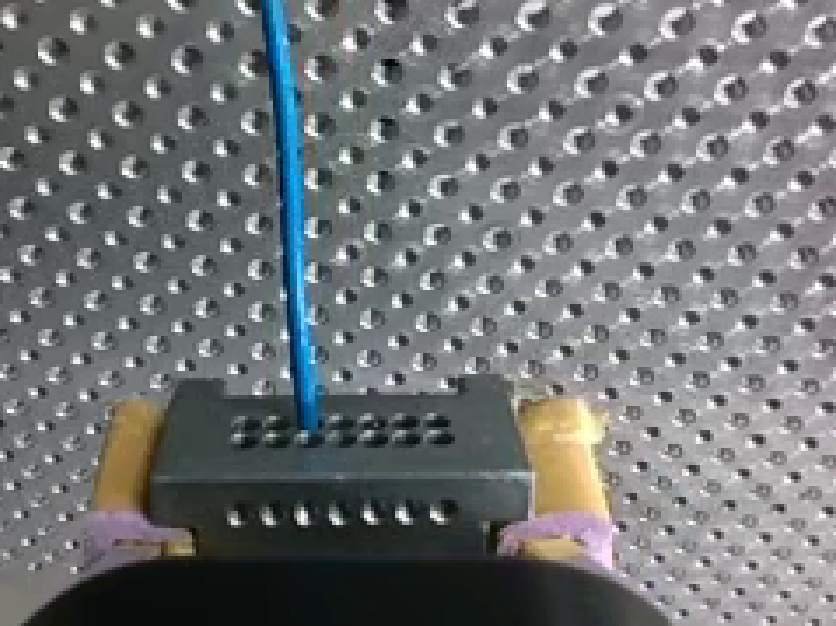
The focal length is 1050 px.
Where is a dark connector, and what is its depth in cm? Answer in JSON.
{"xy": [334, 445], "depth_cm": 11.6}
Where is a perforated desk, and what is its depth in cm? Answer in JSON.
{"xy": [673, 155], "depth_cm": 32.6}
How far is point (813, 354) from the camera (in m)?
0.38
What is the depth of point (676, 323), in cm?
37.1
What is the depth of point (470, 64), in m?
0.31
